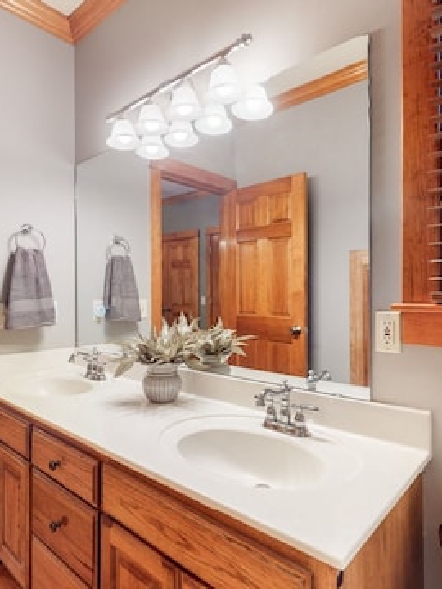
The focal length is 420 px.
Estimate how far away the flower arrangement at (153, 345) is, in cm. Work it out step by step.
Endpoints: (118, 360), (201, 333)
Physical size ≈ 30.4 cm
Size in pixels = sqrt((201 - 118)^2 + (360 - 333)^2) = 87 px
Distance = focal length * physical size / size in pixels = 420 * 30.4 / 87 = 146.8 cm
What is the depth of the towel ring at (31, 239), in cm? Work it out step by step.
Endpoints: (8, 238), (46, 238)
Physical size ≈ 18.2 cm
Size in pixels = 46 - 8 = 38 px
Distance = focal length * physical size / size in pixels = 420 * 18.2 / 38 = 201.2 cm
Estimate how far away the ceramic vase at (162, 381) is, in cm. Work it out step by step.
Endpoints: (162, 364), (162, 404)
Physical size ≈ 13.9 cm
Size in pixels = 404 - 364 = 40 px
Distance = focal length * physical size / size in pixels = 420 * 13.9 / 40 = 145.9 cm
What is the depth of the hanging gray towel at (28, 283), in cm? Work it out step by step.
Endpoints: (24, 246), (29, 328)
Physical size ≈ 38.5 cm
Size in pixels = sqrt((29 - 24)^2 + (328 - 246)^2) = 82 px
Distance = focal length * physical size / size in pixels = 420 * 38.5 / 82 = 197.2 cm
